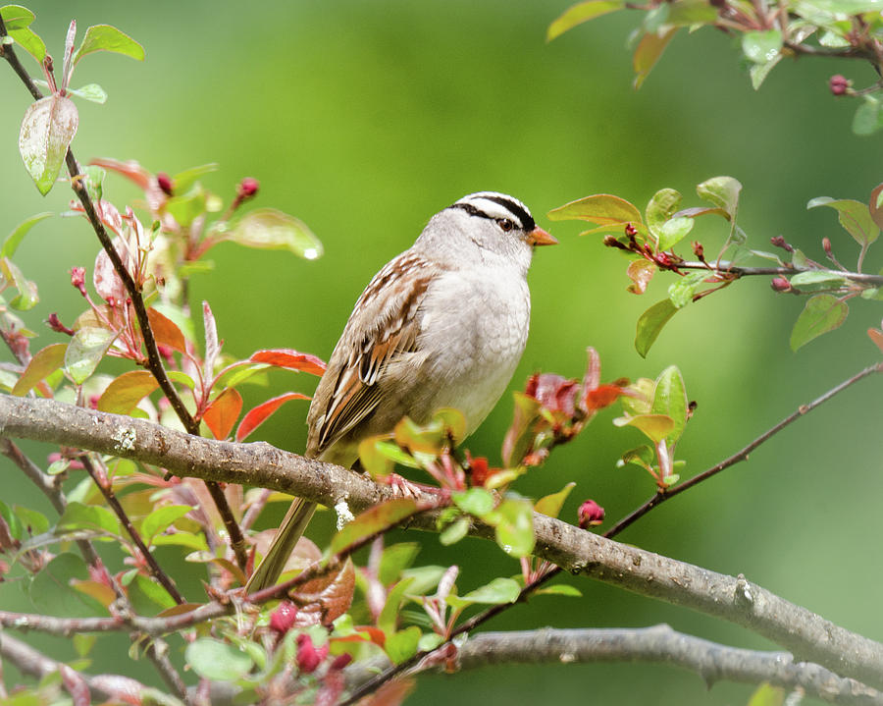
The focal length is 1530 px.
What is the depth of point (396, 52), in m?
0.810
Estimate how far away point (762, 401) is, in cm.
77.5
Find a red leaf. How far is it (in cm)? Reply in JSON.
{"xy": [264, 412], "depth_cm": 49.0}
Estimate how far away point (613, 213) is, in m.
0.437
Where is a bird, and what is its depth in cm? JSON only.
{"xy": [423, 342], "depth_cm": 57.6}
